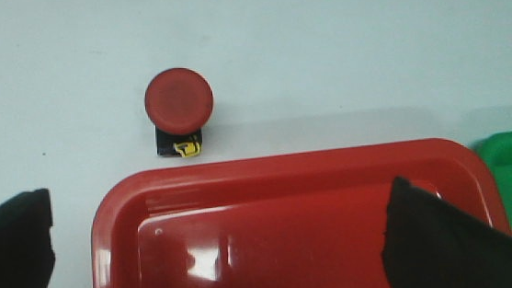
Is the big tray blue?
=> No, the big tray is red.
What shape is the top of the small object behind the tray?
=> Round, like a disc
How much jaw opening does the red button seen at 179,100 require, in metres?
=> It measures about 0.036 m.
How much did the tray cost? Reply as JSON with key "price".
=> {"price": "can't tell from the photo"}
